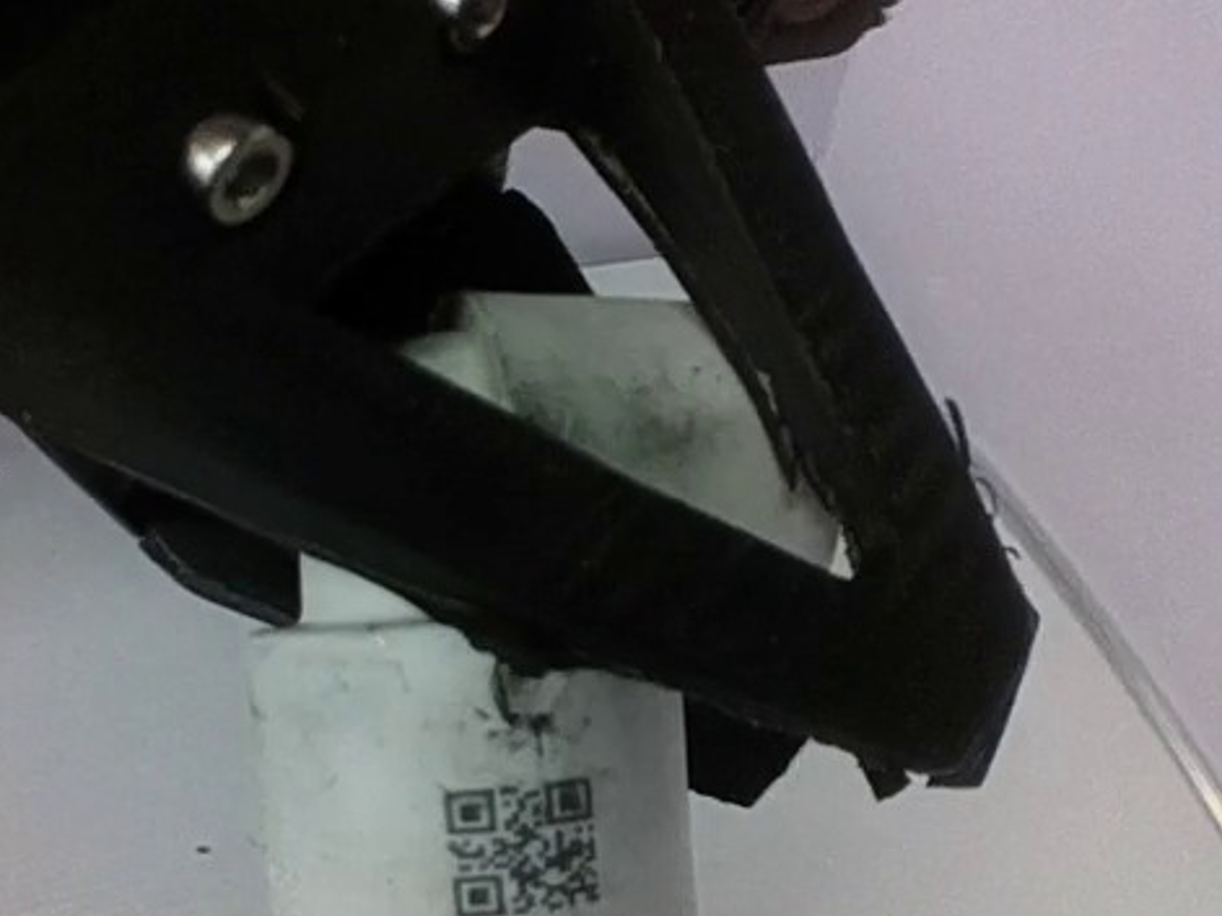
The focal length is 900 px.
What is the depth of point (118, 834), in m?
0.365
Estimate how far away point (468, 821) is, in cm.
7.1
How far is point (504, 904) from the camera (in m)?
0.071
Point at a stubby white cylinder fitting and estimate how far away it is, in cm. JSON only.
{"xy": [481, 826], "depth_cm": 7.1}
